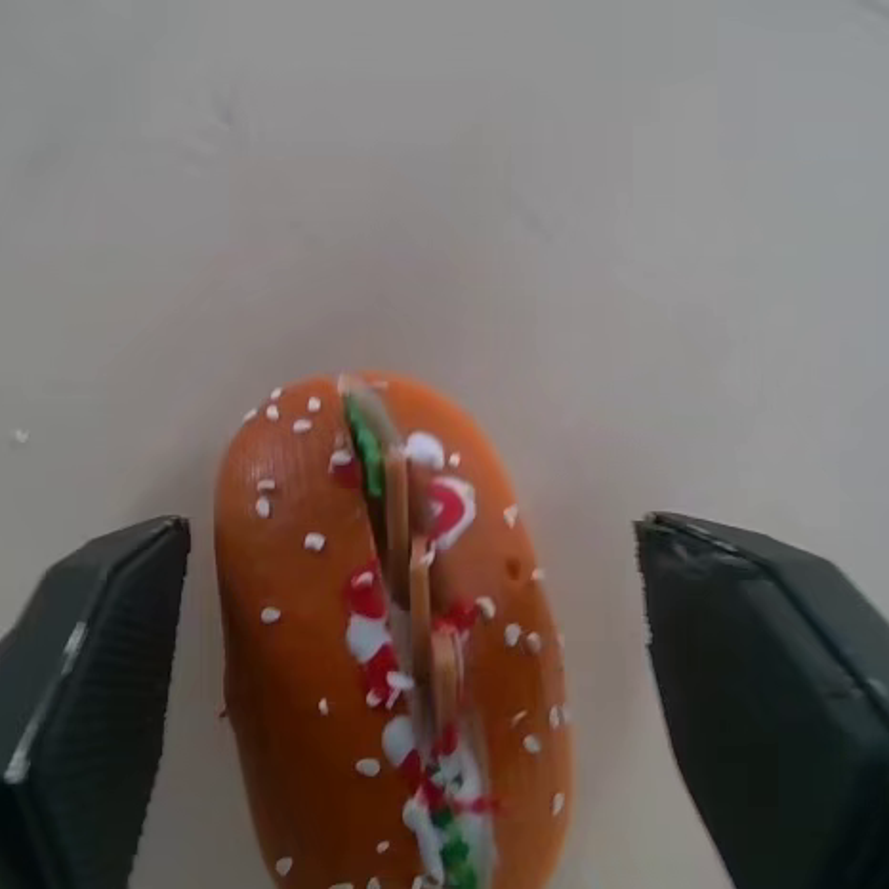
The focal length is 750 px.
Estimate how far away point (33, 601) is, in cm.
7.2
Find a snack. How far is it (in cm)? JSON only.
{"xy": [395, 697], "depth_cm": 8.8}
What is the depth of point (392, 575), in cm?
9.2
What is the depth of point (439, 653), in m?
0.088
